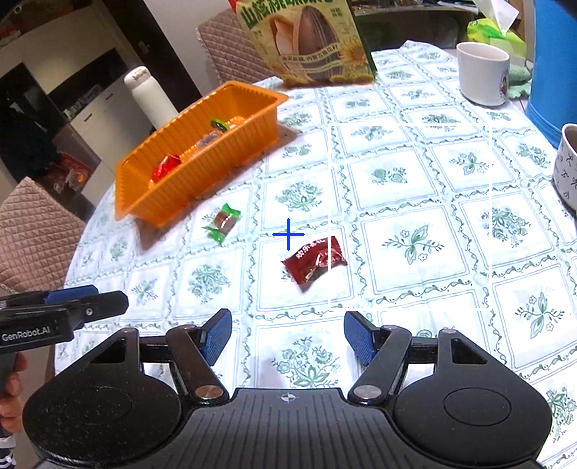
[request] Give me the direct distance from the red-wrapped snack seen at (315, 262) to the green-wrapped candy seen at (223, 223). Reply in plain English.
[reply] Looks like 12.4 centimetres.
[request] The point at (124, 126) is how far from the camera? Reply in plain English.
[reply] It's 212.3 centimetres away.
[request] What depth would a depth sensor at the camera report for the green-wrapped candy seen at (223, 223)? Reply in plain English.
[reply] About 29.5 centimetres.
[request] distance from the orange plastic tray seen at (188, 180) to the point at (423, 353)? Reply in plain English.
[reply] It comes to 33.0 centimetres.
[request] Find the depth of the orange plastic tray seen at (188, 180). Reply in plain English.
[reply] 32.8 centimetres.
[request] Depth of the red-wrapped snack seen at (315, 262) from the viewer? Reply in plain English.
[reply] It's 22.6 centimetres away.
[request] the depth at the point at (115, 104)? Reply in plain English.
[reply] Around 198.9 centimetres.
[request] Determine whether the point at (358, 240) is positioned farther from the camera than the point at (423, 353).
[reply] Yes
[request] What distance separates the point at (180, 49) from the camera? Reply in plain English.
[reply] It's 104.3 centimetres away.
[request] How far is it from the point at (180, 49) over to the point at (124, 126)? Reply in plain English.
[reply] Around 153.4 centimetres, point to point.
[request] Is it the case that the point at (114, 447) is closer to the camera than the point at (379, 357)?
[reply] Yes
